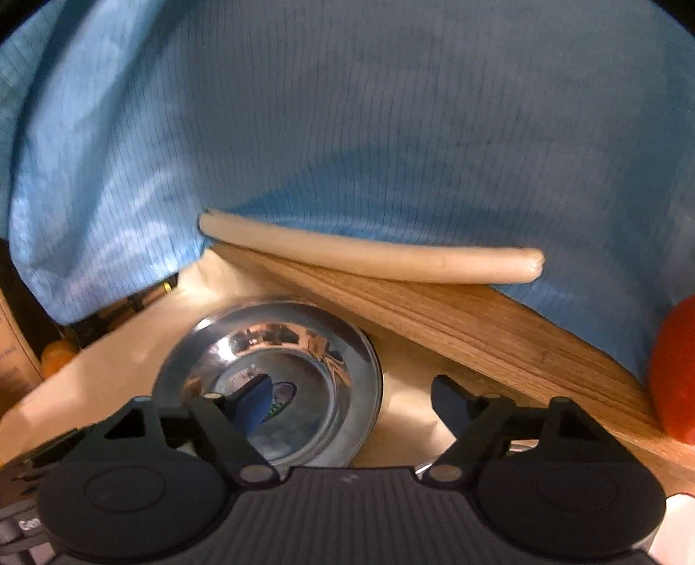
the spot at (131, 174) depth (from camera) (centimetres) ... 17
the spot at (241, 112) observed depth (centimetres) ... 17
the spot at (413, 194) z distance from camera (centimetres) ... 18
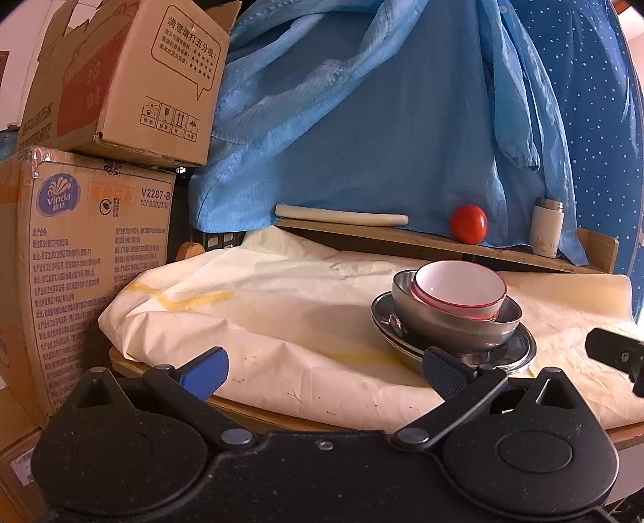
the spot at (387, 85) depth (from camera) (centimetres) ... 47
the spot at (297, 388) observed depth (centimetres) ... 19
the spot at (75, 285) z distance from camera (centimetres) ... 21
